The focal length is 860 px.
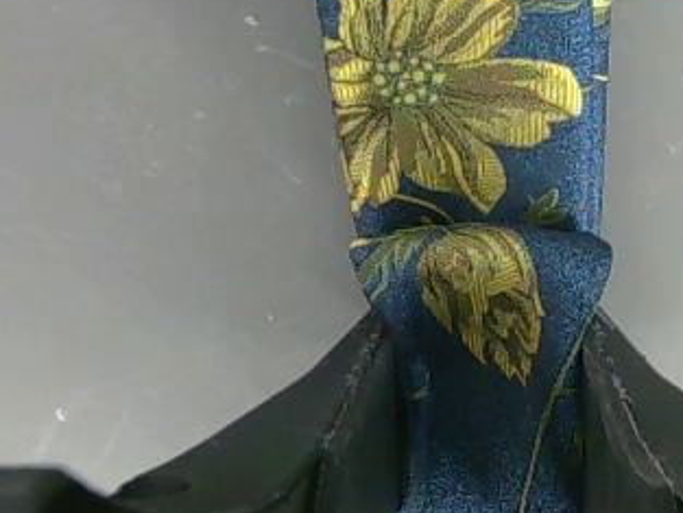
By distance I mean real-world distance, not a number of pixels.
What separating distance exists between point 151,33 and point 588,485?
0.089 meters

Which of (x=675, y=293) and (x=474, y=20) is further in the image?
(x=675, y=293)

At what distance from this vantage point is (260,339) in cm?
16.1

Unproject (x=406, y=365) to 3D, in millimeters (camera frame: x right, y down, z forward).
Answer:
(10, 16, 129)

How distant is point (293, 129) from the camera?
0.446 ft

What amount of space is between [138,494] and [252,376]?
0.092 metres

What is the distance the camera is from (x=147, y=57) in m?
0.132

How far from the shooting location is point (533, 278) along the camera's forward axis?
117mm

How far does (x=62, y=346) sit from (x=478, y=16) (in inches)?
4.00

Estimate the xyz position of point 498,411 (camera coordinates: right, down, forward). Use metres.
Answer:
(0.024, 0.023, 0.127)

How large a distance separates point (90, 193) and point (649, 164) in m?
0.091

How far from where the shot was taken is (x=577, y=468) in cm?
12.7

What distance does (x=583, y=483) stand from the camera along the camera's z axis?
0.121 m

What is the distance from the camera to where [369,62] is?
0.115 metres

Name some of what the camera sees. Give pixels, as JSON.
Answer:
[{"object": "tie", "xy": [450, 81]}]

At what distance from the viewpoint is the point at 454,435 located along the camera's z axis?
0.131m

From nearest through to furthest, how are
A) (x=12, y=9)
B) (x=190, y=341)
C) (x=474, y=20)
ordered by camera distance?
(x=474, y=20) → (x=12, y=9) → (x=190, y=341)

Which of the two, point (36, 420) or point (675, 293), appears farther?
point (36, 420)
